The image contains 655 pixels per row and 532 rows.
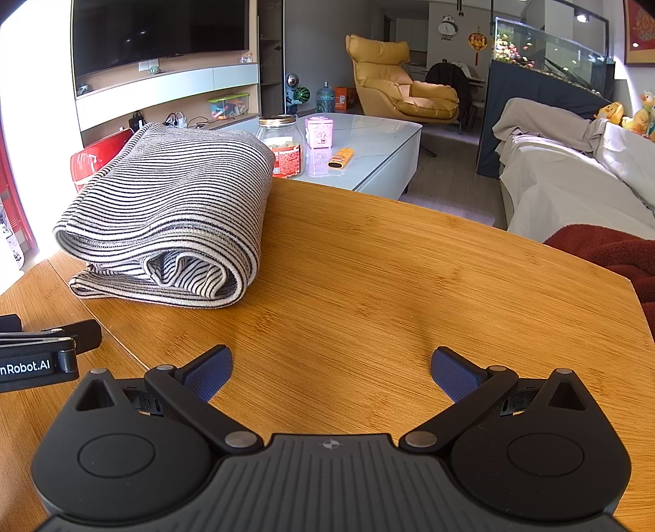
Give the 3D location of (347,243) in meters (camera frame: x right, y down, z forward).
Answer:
(0.012, -0.027, 0.237)

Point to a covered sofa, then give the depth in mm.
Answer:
[573,180], 730 mm

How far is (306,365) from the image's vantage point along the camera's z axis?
0.150 meters

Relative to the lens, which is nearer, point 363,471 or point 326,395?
point 363,471

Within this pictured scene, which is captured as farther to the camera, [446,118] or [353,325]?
[446,118]

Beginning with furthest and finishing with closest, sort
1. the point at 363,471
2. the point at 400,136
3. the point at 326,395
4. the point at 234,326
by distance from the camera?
the point at 400,136, the point at 234,326, the point at 326,395, the point at 363,471

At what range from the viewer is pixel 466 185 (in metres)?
1.744

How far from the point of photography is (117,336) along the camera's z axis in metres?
0.159

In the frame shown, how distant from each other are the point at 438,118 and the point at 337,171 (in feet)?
5.417

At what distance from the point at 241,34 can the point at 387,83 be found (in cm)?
134.4

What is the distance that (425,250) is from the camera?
0.231m

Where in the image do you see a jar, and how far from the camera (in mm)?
(284,145), 610 mm

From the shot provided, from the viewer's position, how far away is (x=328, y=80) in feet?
11.188

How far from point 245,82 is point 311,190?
2.501m

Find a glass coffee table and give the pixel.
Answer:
(368, 138)

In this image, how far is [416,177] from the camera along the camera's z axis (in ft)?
5.881

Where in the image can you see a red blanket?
[605, 254]

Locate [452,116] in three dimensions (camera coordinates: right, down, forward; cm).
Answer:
(89.1, -119.6, 190.6)

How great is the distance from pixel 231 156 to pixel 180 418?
0.194 metres

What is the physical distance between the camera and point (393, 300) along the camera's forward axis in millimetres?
187

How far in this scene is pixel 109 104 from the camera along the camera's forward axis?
1.234 m
